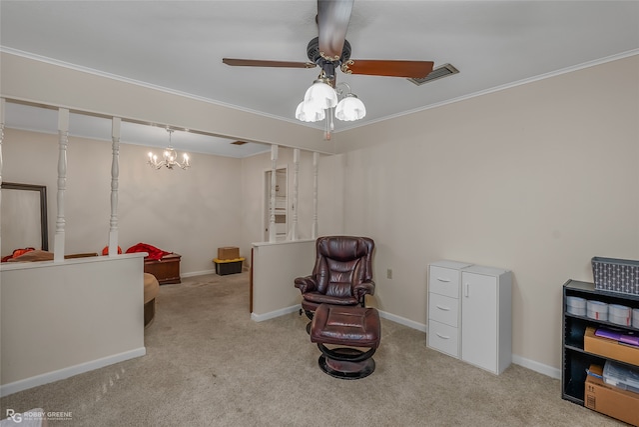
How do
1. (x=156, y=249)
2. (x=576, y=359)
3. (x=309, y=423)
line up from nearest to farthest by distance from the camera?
(x=309, y=423)
(x=576, y=359)
(x=156, y=249)

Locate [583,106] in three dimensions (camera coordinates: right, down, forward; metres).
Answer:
(2.11, -0.85, 2.38)

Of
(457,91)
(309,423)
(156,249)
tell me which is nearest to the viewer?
(309,423)

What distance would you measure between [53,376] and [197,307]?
1788mm

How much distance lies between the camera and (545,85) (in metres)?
2.56

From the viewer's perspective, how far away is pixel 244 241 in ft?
21.9

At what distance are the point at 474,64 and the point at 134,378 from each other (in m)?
3.74

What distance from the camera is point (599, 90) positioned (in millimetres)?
2314

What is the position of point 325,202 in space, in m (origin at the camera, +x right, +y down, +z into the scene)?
(0.10, -0.17, 4.62)

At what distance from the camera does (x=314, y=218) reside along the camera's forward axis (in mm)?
4312

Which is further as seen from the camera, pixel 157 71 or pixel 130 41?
pixel 157 71

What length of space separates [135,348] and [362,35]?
3.24 metres

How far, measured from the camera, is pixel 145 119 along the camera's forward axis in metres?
2.82

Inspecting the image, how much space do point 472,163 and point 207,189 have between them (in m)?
5.06

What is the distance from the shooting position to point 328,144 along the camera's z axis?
14.6 feet

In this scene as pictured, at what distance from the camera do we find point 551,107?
254cm

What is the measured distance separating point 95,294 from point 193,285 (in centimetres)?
277

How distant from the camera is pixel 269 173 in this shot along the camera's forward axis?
598 centimetres

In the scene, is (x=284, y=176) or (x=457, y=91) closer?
(x=457, y=91)

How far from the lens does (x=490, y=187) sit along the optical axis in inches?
114

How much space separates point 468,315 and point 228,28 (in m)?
2.99

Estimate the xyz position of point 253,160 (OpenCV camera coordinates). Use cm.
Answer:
(-143, -114, 641)

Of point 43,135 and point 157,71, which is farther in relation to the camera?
point 43,135
